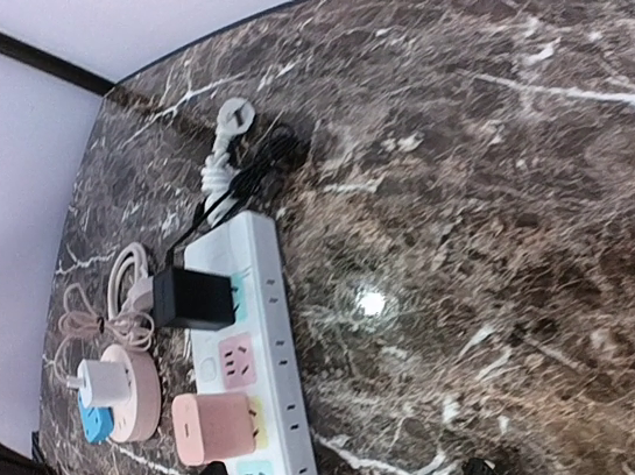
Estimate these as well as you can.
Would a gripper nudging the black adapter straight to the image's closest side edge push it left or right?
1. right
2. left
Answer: 2
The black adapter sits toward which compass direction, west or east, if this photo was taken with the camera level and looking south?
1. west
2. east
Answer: 2
